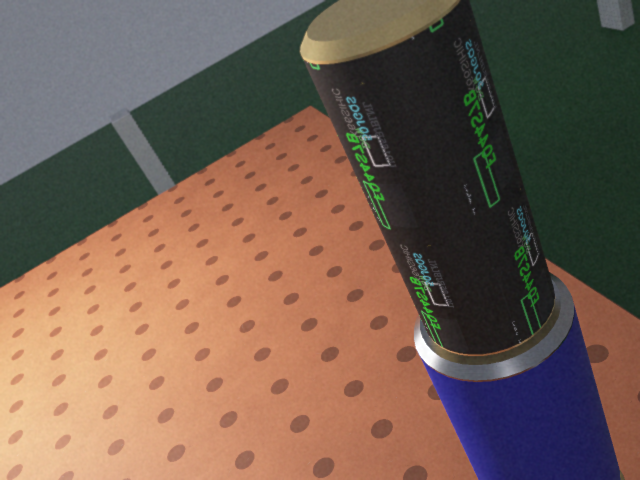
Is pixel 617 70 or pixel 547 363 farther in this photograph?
pixel 617 70

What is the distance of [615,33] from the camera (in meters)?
2.473

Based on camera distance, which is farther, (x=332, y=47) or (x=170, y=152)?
(x=170, y=152)

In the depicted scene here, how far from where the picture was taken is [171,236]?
39.63 inches

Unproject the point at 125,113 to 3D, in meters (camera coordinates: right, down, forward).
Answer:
(-0.696, -0.453, 2.411)

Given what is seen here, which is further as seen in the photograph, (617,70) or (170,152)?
(170,152)

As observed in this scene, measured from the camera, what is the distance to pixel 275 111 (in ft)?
10.647

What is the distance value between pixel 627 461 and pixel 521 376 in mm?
267

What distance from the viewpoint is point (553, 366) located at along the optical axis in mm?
254

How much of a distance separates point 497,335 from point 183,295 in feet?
2.172

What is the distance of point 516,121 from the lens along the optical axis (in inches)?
89.52

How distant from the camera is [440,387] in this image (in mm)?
277

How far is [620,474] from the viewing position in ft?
1.085

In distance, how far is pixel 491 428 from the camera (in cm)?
27.2

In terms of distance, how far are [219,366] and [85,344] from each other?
9.57 inches

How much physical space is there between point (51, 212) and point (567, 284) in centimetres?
322.7

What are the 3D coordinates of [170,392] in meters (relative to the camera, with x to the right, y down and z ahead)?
(-0.160, 0.163, 0.719)
